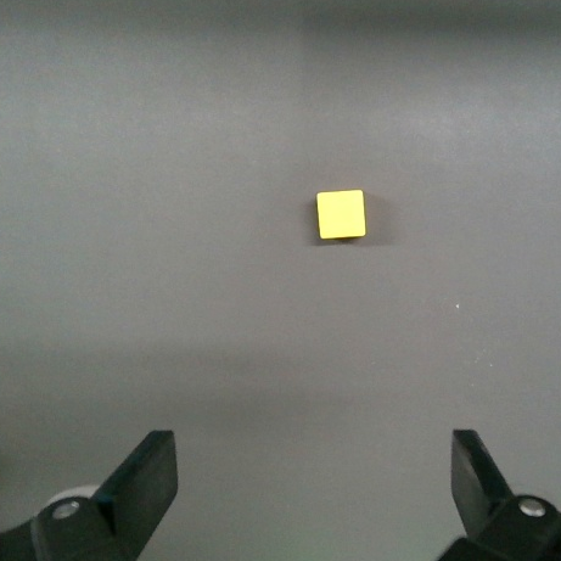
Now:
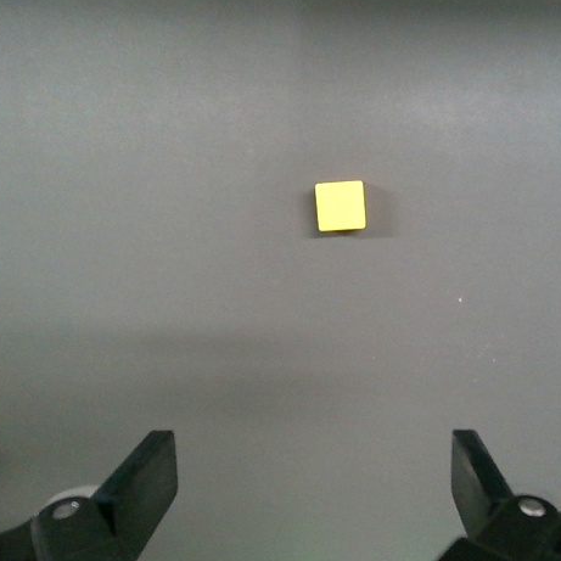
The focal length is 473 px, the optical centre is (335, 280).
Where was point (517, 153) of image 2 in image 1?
[512, 164]
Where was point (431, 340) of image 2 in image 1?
[429, 345]
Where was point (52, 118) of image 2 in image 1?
[64, 130]
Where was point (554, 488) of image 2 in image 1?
[553, 489]
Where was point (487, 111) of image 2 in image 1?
[482, 124]
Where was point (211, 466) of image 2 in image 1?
[213, 470]
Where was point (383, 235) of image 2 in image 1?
[383, 243]
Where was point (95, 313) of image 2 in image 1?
[102, 319]
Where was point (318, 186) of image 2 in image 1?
[319, 196]
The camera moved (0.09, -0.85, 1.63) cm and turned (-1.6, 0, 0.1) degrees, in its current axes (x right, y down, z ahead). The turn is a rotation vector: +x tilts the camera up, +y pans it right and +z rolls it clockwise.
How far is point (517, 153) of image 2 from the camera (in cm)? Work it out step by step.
In image 1: (512, 164)
Lens distortion: small
With the camera's turn undone = (512, 164) rotated by (1.6, 0, -0.1) degrees = (513, 150)
Parallax in x = 513 − 517 = -4 px, too small to triangulate
Estimated depth ≈ 52.3 cm
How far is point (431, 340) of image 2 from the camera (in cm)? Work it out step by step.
In image 1: (429, 345)
Lens distortion: small
With the camera's turn undone = (429, 345) rotated by (1.6, 0, -0.1) degrees = (429, 331)
Parallax in y = 331 − 340 = -9 px, too small to triangulate
Estimated depth ≈ 56.7 cm
